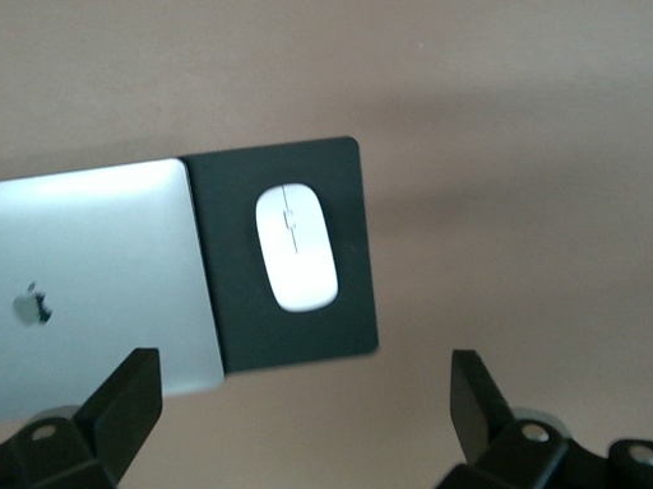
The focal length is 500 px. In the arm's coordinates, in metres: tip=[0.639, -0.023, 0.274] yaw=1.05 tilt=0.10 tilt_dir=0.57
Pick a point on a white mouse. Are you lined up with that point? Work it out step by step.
White mouse: at (291, 227)
Spot straight below the gripper: (298, 221)
Gap right in the picture ≈ -0.006 m
Gap up in the picture ≈ -0.005 m
Picture right, in the arm's axes = (cos(yaw), sin(yaw)) = (cos(1.05), sin(1.05)) = (0.498, 0.867)
Picture up, in the arm's axes = (-sin(yaw), cos(yaw)) = (-0.867, 0.498)
Move = gap right × picture right + gap up × picture up = -0.006 × (0.498, 0.867) + (-0.005) × (-0.867, 0.498) = (0.001, -0.008) m
Goal = tip + move = (0.639, -0.023) + (0.001, -0.008) = (0.640, -0.031) m
Length of the move = √(0.001² + (-0.008)²) = 0.008 m
Lined up (within 0.02 m)? 0.008 < 0.02, so yes
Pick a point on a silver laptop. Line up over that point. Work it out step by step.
Silver laptop: at (56, 273)
Spot straight below the gripper: (298, 221)
Gap right in the picture ≈ -0.207 m
Gap up in the picture ≈ -0.039 m
Picture right, in the arm's axes = (cos(yaw), sin(yaw)) = (cos(1.05), sin(1.05)) = (0.498, 0.867)
Picture up, in the arm's axes = (-sin(yaw), cos(yaw)) = (-0.867, 0.498)
Move = gap right × picture right + gap up × picture up = -0.207 × (0.498, 0.867) + (-0.039) × (-0.867, 0.498) = (-0.069, -0.199) m
Goal = tip + move = (0.639, -0.023) + (-0.069, -0.199) = (0.570, -0.222) m
Length of the move = √((-0.069)² + (-0.199)²) = 0.211 m
Lined up already (within 0.02 m)? 0.211 ≥ 0.02, so no
